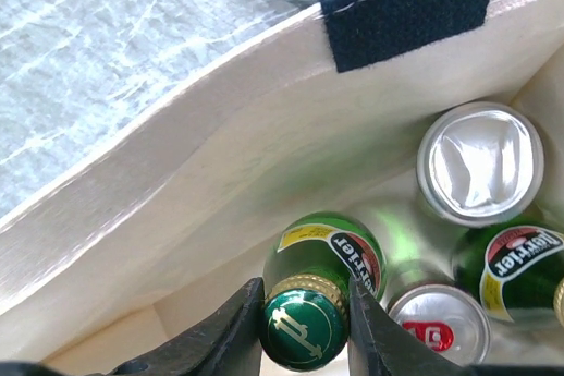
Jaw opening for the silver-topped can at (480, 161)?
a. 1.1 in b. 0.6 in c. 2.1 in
c.
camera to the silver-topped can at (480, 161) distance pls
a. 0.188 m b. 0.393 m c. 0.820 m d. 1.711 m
a.
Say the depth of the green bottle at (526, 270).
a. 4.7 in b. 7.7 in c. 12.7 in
b.
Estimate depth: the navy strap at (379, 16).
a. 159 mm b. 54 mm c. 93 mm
c.
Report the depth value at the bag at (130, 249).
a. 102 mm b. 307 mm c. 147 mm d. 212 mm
c.
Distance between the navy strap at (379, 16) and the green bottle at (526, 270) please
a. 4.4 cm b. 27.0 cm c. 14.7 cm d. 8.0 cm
c.
